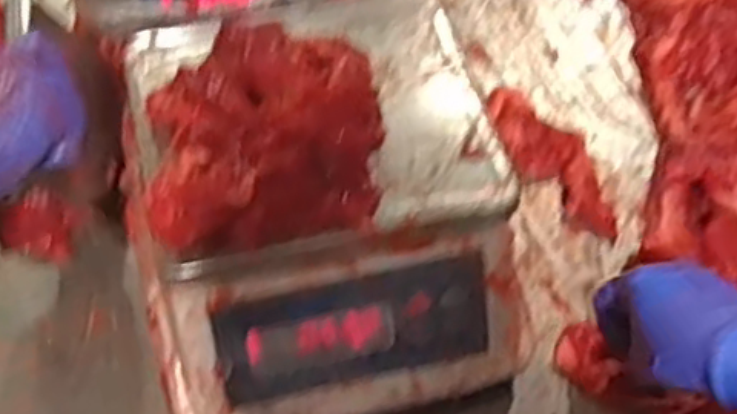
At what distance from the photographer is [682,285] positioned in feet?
1.850

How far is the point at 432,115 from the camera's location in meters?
0.551

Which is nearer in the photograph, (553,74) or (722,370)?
(722,370)

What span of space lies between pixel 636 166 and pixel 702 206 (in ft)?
0.195

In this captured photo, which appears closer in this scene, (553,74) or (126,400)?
(126,400)

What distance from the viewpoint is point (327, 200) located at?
0.498m

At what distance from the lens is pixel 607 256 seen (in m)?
0.675

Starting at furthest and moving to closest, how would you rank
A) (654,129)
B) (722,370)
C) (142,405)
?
(654,129) > (142,405) > (722,370)

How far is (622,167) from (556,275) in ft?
0.350

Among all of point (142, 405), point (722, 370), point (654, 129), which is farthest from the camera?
point (654, 129)

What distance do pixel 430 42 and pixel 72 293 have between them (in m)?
0.305

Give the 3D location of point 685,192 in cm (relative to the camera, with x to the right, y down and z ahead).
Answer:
(22.3, -1.2, 68.3)

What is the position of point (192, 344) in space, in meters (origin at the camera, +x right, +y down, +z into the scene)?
(-0.103, 0.079, 0.533)

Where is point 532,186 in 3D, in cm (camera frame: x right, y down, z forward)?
(11.8, -1.7, 69.3)

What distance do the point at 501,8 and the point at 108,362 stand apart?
43.3 centimetres

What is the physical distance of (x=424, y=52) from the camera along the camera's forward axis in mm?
582

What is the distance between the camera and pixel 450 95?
1.831 ft

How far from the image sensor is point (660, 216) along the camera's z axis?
680 millimetres

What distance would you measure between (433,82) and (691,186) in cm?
23.3

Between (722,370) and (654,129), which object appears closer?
(722,370)

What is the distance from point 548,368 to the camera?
24.97 inches

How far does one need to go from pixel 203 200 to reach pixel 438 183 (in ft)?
0.451

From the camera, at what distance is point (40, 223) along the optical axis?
652 mm
